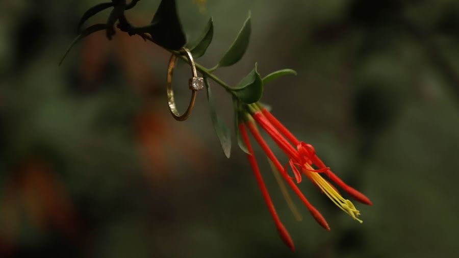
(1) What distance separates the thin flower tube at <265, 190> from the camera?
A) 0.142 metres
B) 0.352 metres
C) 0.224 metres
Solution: C
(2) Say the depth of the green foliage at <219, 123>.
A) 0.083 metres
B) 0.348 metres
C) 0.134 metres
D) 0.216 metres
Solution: D
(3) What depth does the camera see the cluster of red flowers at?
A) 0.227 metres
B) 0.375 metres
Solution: A
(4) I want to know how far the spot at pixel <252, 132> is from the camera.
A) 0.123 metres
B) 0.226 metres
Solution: B
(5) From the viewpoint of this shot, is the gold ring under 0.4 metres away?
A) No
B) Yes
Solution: B
